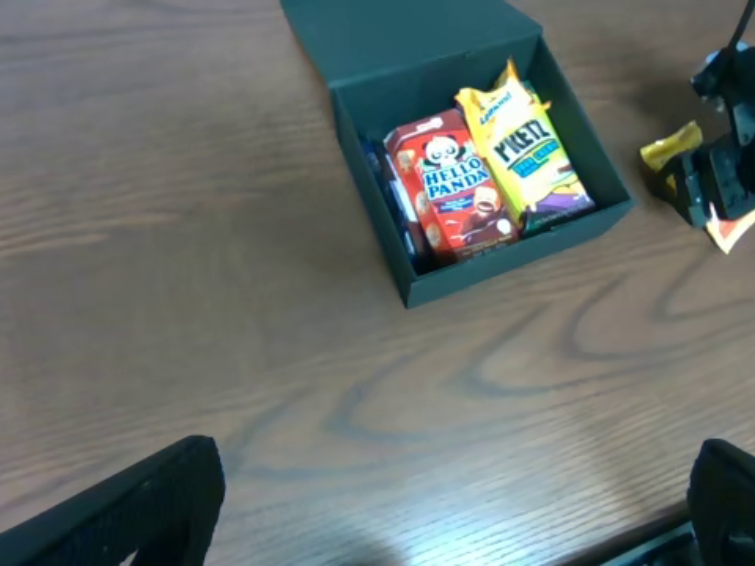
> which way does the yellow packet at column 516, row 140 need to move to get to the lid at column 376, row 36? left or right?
Left.
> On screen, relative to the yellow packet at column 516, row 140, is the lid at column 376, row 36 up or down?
Up.
